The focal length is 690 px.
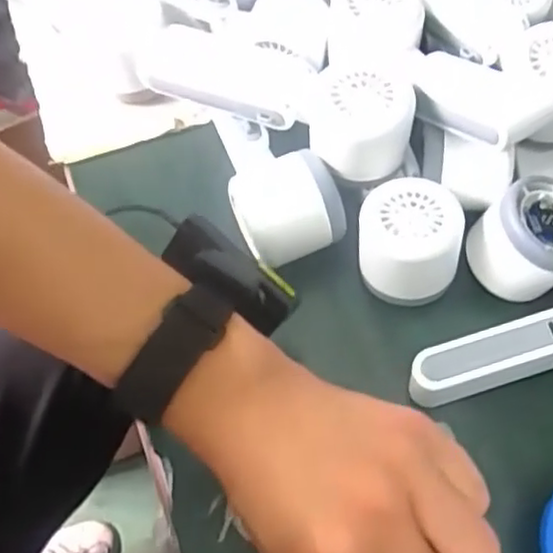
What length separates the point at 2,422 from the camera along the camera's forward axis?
0.583m

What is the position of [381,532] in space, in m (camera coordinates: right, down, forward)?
(0.039, 0.095, 0.251)

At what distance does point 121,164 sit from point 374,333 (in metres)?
0.212

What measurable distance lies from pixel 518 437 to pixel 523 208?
0.419 feet

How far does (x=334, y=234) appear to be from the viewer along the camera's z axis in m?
0.405

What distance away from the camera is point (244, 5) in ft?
1.568

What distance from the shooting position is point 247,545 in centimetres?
35.4

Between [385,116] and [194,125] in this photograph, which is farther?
[194,125]

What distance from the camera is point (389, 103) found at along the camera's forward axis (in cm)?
37.1

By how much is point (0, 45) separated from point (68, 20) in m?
0.341

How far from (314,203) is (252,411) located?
0.457ft

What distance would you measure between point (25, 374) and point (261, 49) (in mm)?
340

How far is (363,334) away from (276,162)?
0.117 metres

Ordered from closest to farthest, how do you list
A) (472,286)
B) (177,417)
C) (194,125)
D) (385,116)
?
(177,417) → (385,116) → (472,286) → (194,125)

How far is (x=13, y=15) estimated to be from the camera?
55.0 cm

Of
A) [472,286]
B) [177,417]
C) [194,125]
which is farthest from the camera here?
[194,125]

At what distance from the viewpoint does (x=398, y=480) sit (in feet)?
0.858

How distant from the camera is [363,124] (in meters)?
0.368

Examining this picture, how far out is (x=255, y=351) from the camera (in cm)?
30.7

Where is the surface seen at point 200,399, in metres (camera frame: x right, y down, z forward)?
(-0.031, 0.052, 0.296)

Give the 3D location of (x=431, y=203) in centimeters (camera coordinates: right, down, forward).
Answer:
(8.7, -4.1, 37.8)

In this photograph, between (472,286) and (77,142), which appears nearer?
(472,286)
